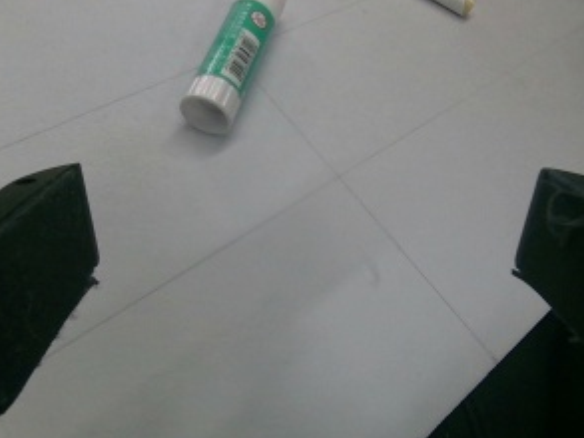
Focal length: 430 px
So how far away from us is point (x=200, y=243) in this picture? Report lengths in inches. No need to be exact.
Answer:
7
Camera distance of point (x=513, y=62)? Report lengths in inches. No need to be exact.
Answer:
11
Using depth, how far is point (x=122, y=8) from point (x=116, y=110)? Report lengths in inches. No need to be exact.
Answer:
3
What's the camera's distance to point (x=246, y=28)? Report lengths in inches. No need to be exact.
Answer:
8
Need the farther of point (x=116, y=110) and point (x=309, y=78) from the camera.
Answer:
point (x=309, y=78)
Measure the straight-line distance from point (x=246, y=28) to point (x=513, y=62). Report lengths in inches. No need to be exact.
Answer:
7
Tell me the distance from the viewpoint to point (x=162, y=216). Report lengths in inches. No need to be exact.
Answer:
7
